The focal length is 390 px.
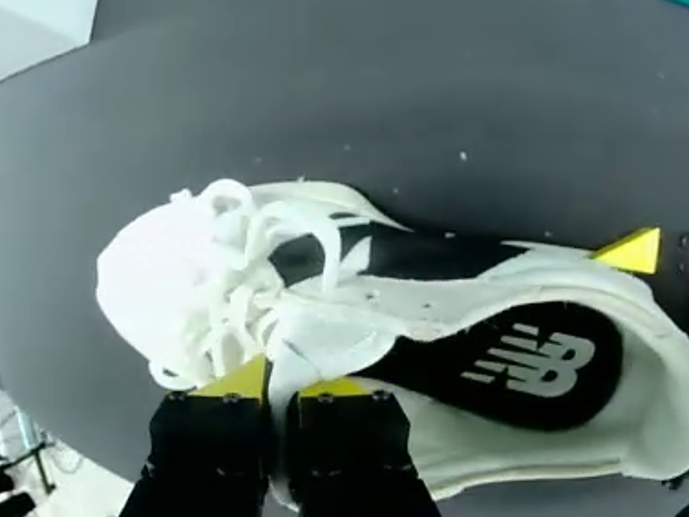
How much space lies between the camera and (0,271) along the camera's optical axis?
0.276 meters

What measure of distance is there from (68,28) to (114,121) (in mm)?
94

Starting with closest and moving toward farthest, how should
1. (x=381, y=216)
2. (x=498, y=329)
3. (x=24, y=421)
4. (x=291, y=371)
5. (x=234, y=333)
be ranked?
1. (x=291, y=371)
2. (x=234, y=333)
3. (x=498, y=329)
4. (x=381, y=216)
5. (x=24, y=421)

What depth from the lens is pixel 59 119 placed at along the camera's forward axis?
0.236 m

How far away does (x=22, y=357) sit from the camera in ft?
0.930

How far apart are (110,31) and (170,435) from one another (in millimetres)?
290

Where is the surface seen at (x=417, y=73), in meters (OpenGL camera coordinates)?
(0.041, 0.095, -0.185)

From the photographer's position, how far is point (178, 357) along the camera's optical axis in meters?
0.137

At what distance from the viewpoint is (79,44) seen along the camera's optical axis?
8.62 inches

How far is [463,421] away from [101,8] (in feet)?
1.221

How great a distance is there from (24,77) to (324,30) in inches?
11.77

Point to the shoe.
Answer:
(428, 331)

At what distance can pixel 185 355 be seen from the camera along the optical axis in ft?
0.453

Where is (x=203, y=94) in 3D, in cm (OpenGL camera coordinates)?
(-8.4, 10.0, -20.9)

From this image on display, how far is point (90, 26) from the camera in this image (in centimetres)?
21.7

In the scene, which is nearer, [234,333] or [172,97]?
[234,333]

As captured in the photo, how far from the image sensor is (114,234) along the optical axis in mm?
235

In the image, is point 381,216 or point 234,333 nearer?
point 234,333
